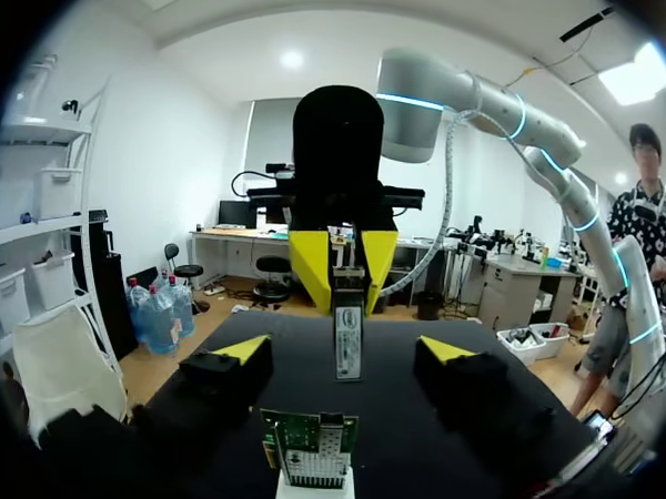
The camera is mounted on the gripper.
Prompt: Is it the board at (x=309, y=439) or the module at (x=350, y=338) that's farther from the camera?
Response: the board

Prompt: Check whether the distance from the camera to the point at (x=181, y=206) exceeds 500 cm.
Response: no

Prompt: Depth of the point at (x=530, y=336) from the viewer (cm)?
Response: about 131 cm

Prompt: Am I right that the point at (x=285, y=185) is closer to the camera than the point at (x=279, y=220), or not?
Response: yes

